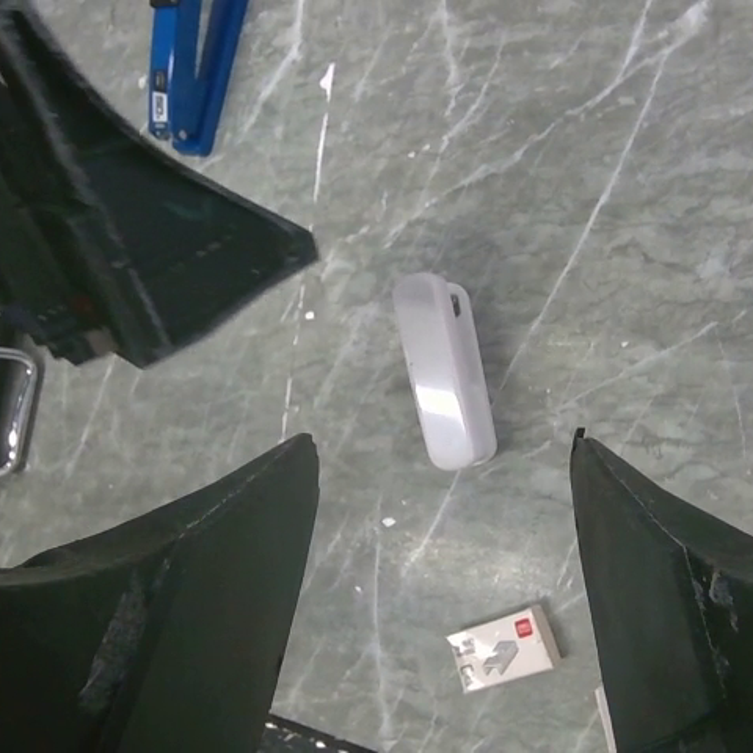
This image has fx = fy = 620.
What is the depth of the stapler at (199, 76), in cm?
41.1
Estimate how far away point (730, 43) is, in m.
0.322
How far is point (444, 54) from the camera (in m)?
0.384
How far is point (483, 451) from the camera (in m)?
0.325
